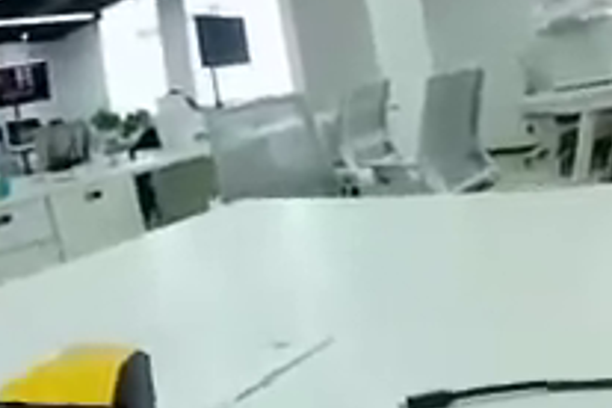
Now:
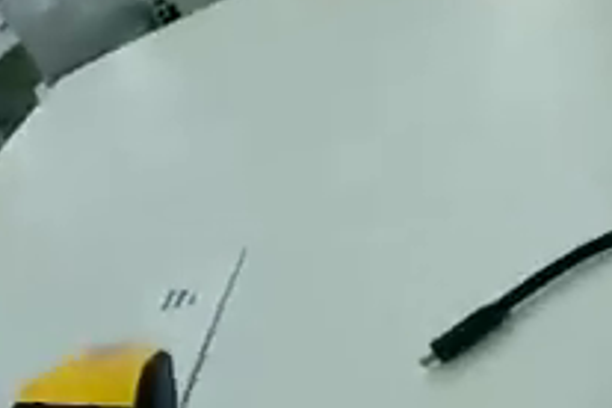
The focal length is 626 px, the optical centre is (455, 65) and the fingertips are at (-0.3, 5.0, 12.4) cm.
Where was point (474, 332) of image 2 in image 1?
[432, 403]
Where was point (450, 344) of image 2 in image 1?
[417, 404]
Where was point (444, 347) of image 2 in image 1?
[413, 404]
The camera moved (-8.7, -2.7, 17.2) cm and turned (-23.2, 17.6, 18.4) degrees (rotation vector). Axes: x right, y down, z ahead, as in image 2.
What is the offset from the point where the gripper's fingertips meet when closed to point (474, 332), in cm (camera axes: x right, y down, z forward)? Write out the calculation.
Match in image 1: (432, 403)
Lens distortion: too large to triangulate
Depth ~ 20.9 cm
Right of the camera ~ 0.7 cm
Down from the camera ~ 9.5 cm
From the fingertips = (right, down, depth) - fingertips = (0.7, 9.5, 20.9) - (-0.3, 5.0, 12.4) = (1.0, 4.5, 8.5) cm
Between the fingers? no
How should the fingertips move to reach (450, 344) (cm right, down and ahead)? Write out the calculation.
Match in image 1: (417, 404)
Lens distortion: too large to triangulate
Depth ~ 20.7 cm
Right of the camera ~ -0.2 cm
Down from the camera ~ 9.9 cm
From the fingertips = (right, down, depth) - fingertips = (-0.2, 9.9, 20.7) - (-0.3, 5.0, 12.4) = (0.1, 4.9, 8.3) cm
Between the fingers? no
